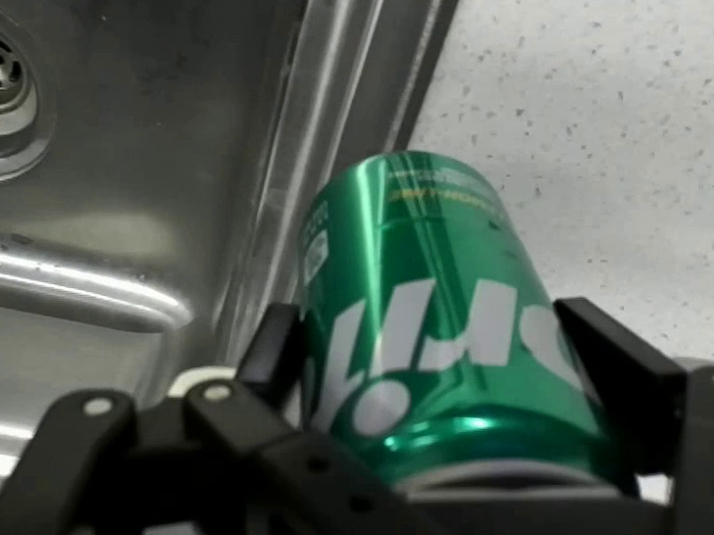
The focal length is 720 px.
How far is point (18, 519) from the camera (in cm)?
8.9
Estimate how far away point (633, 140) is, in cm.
27.9
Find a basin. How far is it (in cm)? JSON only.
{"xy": [18, 114], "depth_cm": 44.1}
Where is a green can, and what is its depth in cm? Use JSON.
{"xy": [445, 383], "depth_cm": 12.2}
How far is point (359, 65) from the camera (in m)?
0.264
